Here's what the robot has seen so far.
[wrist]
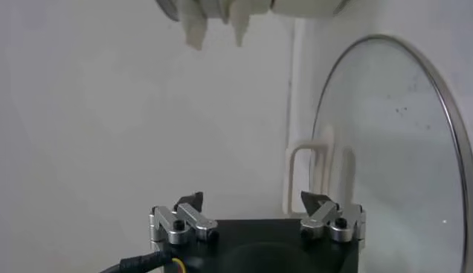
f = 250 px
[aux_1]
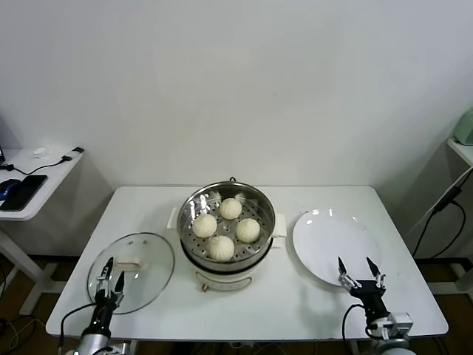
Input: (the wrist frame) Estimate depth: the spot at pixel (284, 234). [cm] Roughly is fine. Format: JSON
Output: {"answer_cm": 15}
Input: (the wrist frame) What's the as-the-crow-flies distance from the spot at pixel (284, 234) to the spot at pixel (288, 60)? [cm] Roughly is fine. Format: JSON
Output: {"answer_cm": 54}
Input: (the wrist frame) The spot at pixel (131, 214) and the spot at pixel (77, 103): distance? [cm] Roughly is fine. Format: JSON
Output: {"answer_cm": 34}
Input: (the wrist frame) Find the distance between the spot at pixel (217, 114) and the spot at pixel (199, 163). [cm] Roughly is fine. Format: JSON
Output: {"answer_cm": 15}
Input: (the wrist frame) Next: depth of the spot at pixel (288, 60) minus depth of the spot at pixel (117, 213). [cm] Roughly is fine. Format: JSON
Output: {"answer_cm": -9}
